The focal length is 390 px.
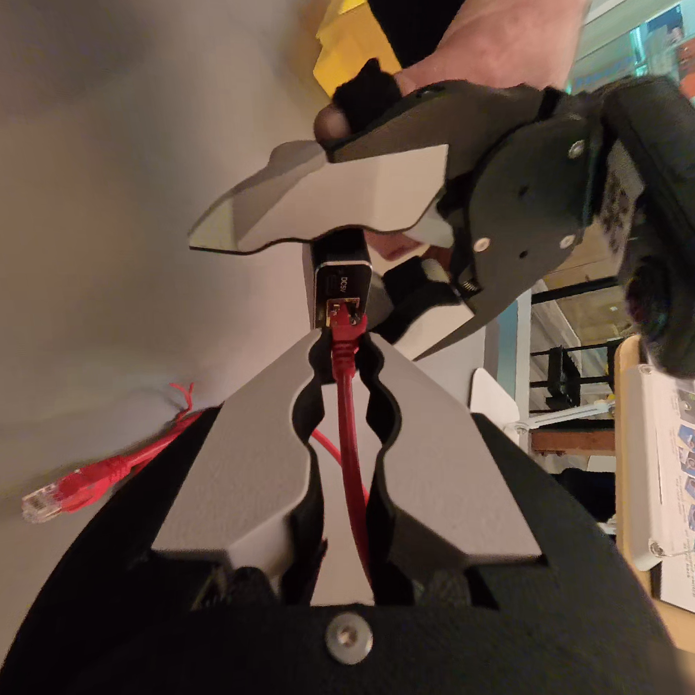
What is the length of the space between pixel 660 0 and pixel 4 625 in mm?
5888

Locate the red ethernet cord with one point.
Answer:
(350,436)

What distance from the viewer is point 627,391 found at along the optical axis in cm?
42.0

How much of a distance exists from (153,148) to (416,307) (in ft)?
0.608

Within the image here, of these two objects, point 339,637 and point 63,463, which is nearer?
point 339,637

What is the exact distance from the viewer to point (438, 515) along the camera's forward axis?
0.068 metres

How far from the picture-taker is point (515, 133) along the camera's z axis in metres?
0.135

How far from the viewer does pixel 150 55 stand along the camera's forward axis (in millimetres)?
246

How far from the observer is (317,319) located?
0.520 ft

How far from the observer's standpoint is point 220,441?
8.4 centimetres

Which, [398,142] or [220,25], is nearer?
[398,142]

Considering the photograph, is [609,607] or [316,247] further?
[316,247]

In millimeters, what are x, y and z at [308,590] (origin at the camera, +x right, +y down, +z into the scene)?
(-27, 169, 256)

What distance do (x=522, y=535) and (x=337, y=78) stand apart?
394 millimetres

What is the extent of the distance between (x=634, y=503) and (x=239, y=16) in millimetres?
527

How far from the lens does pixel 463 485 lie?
0.242ft

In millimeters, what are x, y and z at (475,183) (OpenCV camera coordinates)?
(46, -58, 142)

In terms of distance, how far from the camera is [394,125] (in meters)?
0.125
